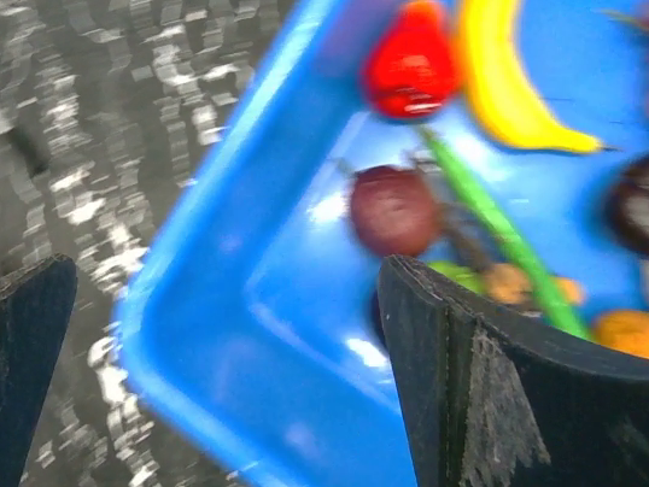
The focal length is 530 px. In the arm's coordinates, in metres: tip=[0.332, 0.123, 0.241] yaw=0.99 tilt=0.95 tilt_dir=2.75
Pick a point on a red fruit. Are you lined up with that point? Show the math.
Red fruit: pixel (393, 206)
Where the gripper would land if lowered straight down: (318, 244)
Gap right in the picture: about 0.050 m
Gap up in the picture: about 0.023 m
Picture right, in the arm's axes = (cos(yaw), sin(yaw)) = (cos(0.99), sin(0.99)) = (0.549, 0.836)
Picture up, in the arm's axes = (-sin(yaw), cos(yaw)) = (-0.836, 0.549)
Move = gap right * picture right + gap up * picture up = 0.050 * (0.549, 0.836) + 0.023 * (-0.836, 0.549) = (0.008, 0.054) m
New position = tip + move = (0.332, 0.123) + (0.008, 0.054) = (0.340, 0.177) m
Length of the move = sqrt(0.008^2 + 0.054^2) = 0.055 m
Lined up (within 0.02 m)? 0.055 >= 0.02, so no
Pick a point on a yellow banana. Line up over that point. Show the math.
Yellow banana: pixel (514, 116)
Where the gripper would land if lowered straight down: (318, 244)
Gap right in the picture: about 0.123 m
Gap up in the picture: about 0.078 m
Picture right, in the arm's axes = (cos(yaw), sin(yaw)) = (cos(0.99), sin(0.99)) = (0.549, 0.836)
Picture up, in the arm's axes = (-sin(yaw), cos(yaw)) = (-0.836, 0.549)
Move = gap right * picture right + gap up * picture up = 0.123 * (0.549, 0.836) + 0.078 * (-0.836, 0.549) = (0.002, 0.146) m
New position = tip + move = (0.332, 0.123) + (0.002, 0.146) = (0.334, 0.269) m
Length of the move = sqrt(0.002^2 + 0.146^2) = 0.146 m
Lined up before the move (within 0.02 m)? 0.146 >= 0.02, so no
